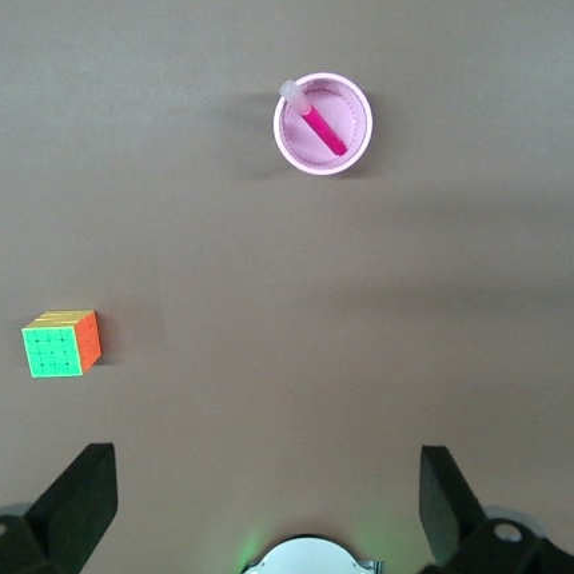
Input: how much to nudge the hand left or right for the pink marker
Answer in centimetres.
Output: Right 0.2 centimeters.
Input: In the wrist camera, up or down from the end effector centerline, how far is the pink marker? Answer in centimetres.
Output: Up 20.2 centimeters.
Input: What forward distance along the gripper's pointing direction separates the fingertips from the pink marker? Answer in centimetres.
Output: 30.6 centimeters.
